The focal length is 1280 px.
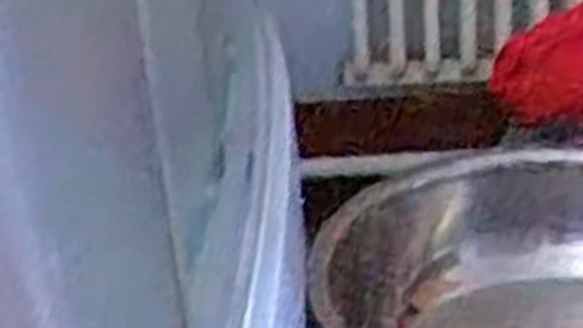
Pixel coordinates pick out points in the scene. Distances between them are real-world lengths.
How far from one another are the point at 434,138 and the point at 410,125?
0.04 meters

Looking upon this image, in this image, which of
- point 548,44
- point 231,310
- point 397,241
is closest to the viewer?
point 231,310

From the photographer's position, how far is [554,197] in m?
1.40

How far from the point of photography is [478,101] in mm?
1625

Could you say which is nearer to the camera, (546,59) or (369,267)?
(369,267)

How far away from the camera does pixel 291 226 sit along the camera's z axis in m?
1.27

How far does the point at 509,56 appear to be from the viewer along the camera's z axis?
5.196ft

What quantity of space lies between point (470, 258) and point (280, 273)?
235 millimetres

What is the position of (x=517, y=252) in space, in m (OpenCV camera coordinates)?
(0.243, 0.095, 1.376)

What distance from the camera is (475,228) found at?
1.36 m

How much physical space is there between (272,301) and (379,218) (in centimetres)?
16.1

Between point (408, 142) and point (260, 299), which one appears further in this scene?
point (408, 142)

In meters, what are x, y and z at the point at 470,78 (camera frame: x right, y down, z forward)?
(0.226, -0.108, 1.618)

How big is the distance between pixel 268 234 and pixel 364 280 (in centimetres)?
14.1

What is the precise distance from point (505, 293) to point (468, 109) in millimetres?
340

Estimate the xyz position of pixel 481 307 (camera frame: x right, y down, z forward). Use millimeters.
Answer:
(199, 151, 1341)

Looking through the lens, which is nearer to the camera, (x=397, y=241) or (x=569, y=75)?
(x=397, y=241)

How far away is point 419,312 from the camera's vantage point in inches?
52.33

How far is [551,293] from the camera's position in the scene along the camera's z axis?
1.38m

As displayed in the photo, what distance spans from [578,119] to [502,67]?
163mm

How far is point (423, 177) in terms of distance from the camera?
141.5cm

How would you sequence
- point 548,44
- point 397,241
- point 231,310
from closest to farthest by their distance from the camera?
point 231,310, point 397,241, point 548,44

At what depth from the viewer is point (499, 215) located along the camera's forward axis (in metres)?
1.39
